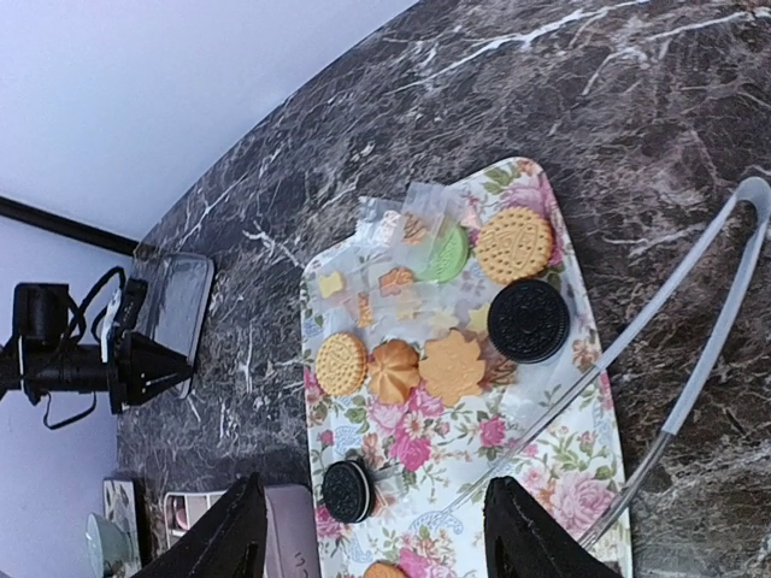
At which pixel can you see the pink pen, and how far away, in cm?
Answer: I can't answer that: there isn't a pink pen in the photo.
Locate the flowered tray with one point.
Answer: [416, 448]
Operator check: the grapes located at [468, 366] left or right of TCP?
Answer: I can't find the grapes in this picture.
